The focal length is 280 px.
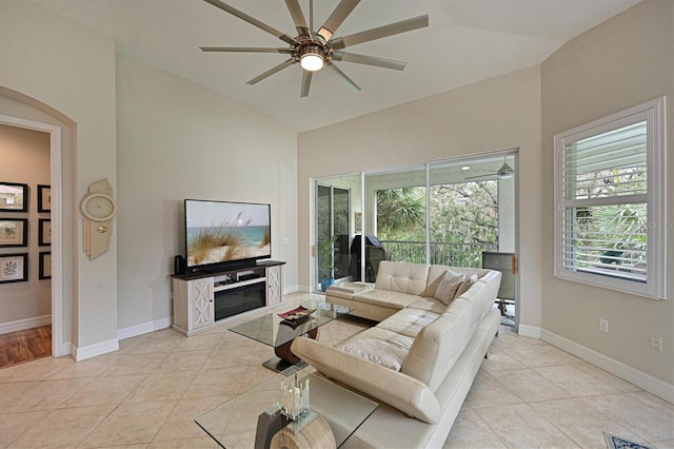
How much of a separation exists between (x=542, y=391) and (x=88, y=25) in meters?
5.61

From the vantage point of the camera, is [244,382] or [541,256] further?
[541,256]

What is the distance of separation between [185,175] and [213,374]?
109 inches

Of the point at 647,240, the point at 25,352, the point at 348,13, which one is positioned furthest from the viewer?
the point at 25,352

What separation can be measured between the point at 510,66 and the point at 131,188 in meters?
5.02

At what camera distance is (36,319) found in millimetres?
3773

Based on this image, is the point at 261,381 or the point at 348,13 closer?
the point at 348,13

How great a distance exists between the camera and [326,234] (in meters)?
5.75

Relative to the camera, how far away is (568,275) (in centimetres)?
312

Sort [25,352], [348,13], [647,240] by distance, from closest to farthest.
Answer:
[348,13] < [647,240] < [25,352]

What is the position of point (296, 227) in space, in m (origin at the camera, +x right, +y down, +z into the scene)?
(-0.87, 0.06, 5.92)

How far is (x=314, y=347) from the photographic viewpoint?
1586 mm

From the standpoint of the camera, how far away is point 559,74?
125 inches

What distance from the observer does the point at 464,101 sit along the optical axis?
396cm

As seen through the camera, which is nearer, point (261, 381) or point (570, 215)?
point (261, 381)

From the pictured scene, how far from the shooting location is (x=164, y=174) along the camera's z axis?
3812mm

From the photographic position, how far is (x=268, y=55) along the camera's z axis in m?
3.38

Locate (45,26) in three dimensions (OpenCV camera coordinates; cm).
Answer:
(-282, -191, 269)

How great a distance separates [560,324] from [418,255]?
1.95m

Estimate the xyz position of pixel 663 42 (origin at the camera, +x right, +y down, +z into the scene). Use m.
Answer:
(2.73, -1.52, 2.31)

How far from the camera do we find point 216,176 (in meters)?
4.41

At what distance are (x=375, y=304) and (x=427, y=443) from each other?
2375mm

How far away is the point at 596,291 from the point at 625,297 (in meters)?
0.25
